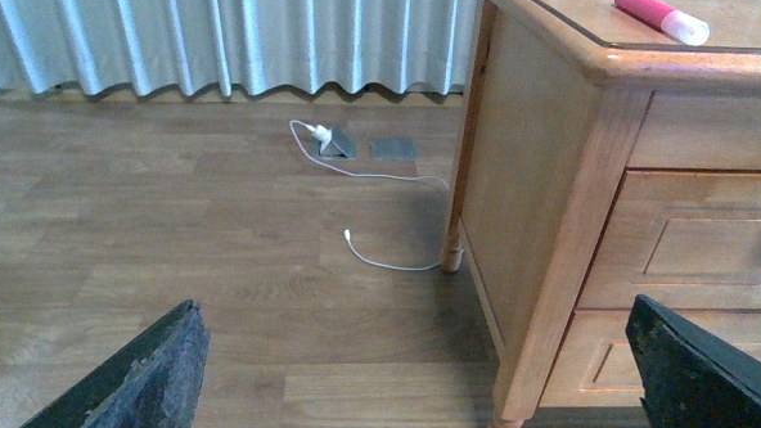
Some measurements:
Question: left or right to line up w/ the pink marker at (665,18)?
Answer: Right.

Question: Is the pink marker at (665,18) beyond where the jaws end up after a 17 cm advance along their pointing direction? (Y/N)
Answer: Y.

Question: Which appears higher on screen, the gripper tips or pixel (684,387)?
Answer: The gripper tips.

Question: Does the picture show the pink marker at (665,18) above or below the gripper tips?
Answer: Above.

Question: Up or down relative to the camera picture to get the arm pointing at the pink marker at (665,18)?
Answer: Up.

